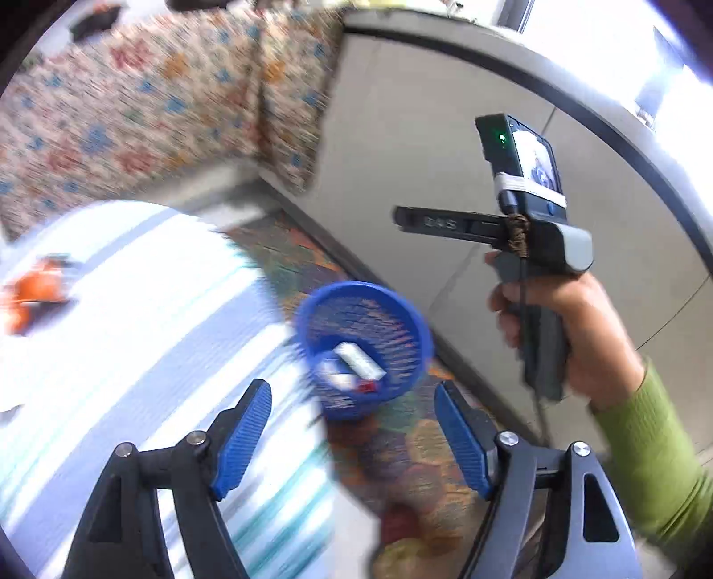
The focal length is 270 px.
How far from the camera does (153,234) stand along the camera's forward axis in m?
0.258

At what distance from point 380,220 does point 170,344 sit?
620mm

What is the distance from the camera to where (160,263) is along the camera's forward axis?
235mm

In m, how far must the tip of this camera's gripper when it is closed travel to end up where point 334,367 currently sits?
0.579

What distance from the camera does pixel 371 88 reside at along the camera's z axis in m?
0.495

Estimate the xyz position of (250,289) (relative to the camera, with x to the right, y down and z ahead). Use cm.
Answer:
(-9.5, -1.7, 24.2)

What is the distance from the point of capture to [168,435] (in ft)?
0.479

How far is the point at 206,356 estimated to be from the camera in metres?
0.191

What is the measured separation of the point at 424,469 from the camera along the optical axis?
59.8 centimetres

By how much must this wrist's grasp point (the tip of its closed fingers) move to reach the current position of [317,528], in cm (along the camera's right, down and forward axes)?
(-2.3, 11.0, 0.5)

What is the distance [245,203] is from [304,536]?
1.194 m

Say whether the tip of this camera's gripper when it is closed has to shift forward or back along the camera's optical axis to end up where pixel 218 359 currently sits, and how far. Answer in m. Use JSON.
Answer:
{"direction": "forward", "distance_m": 0.062}

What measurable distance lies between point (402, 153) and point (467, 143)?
0.548 ft

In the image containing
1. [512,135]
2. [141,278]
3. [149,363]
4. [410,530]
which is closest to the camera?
[512,135]

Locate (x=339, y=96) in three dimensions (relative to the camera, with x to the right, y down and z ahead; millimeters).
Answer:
(-33, -559, 566)

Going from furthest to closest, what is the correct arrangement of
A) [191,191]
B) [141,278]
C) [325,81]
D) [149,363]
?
[191,191]
[325,81]
[141,278]
[149,363]

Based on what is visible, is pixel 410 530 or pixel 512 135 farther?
pixel 410 530

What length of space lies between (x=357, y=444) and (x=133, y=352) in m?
0.566

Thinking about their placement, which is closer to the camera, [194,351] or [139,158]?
[194,351]

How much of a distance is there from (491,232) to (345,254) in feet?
2.489

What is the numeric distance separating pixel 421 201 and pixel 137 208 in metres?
0.563

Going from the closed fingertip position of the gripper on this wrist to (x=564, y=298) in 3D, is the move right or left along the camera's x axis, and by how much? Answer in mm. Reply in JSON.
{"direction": "right", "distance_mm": 116}

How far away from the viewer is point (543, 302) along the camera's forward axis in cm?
13.0

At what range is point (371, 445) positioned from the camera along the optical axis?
0.618 m

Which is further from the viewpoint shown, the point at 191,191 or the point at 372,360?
the point at 191,191

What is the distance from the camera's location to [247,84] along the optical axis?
0.632 m

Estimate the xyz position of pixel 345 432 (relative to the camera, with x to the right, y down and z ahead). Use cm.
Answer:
(-1.6, 30.8, 62.5)
